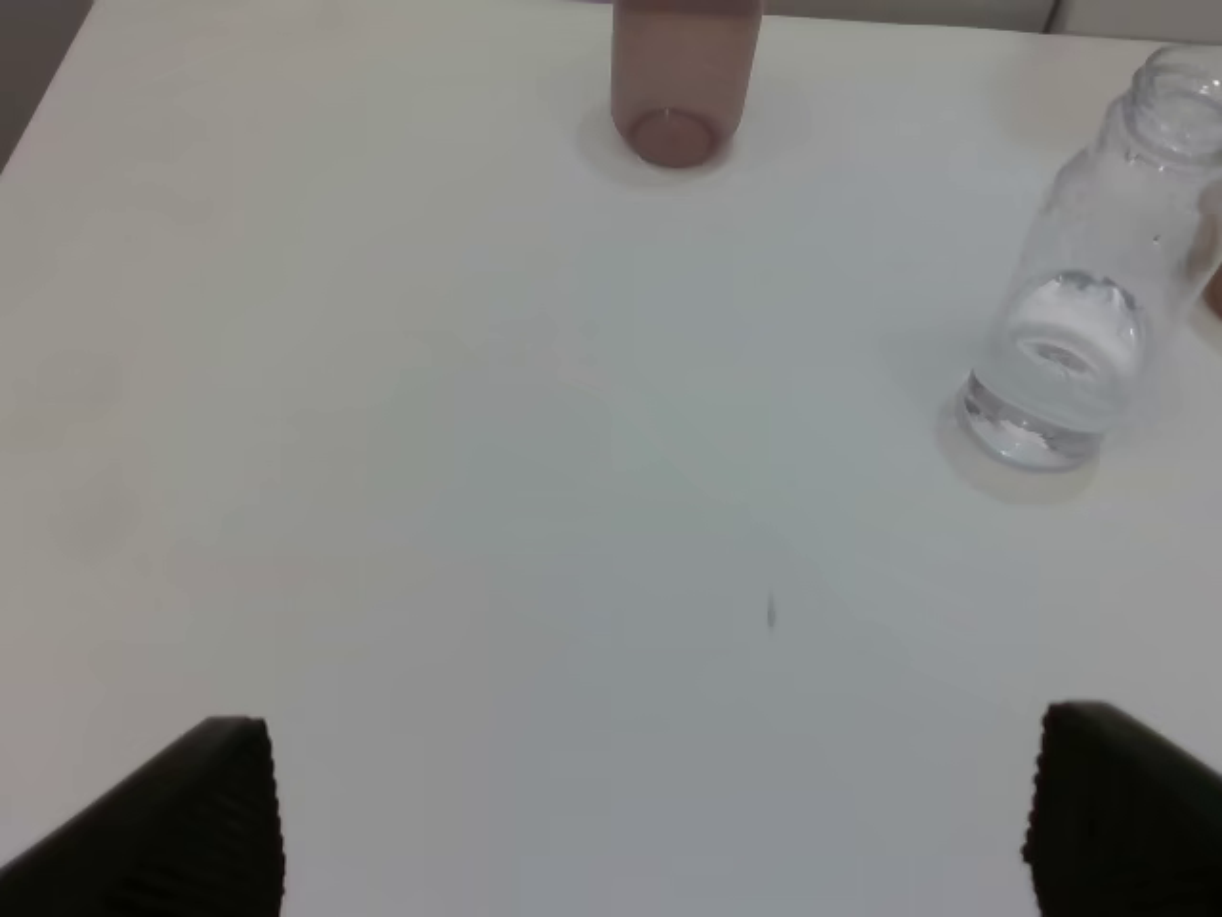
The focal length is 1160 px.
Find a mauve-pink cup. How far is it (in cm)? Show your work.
Pixel: (682, 79)
Opposite edges: (611, 85), (747, 85)
Span in the image = 747 - 611 = 136 px
Physical span ≈ 6.3 cm
Depth = focal length * physical span / span in the image = 1160 * 6.3 / 136 = 53.7 cm
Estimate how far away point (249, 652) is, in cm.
38.5
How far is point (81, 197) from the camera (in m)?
0.524
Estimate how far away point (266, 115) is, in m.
0.570
